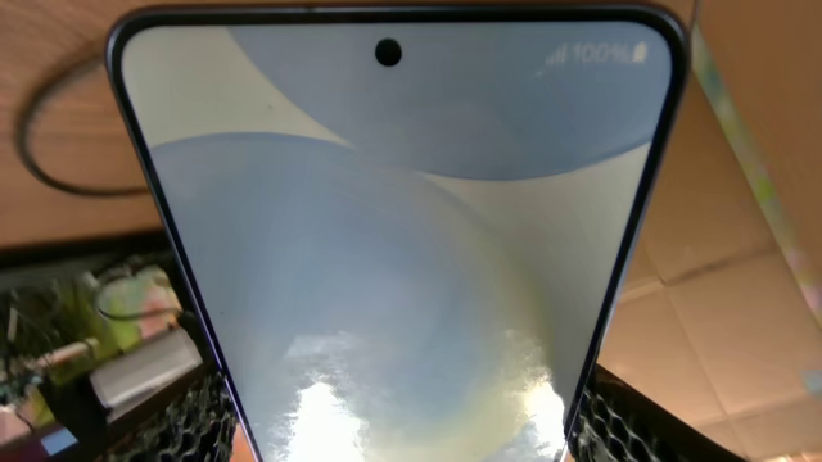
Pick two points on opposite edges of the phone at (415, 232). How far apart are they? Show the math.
Real span ≈ 7.6 cm
Edges: (169, 234), (635, 232)
Apparent span = sqrt((635 - 169)^2 + (234 - 232)^2) = 466 px
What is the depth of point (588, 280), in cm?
7.1
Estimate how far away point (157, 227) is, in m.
0.454
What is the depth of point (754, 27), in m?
0.612
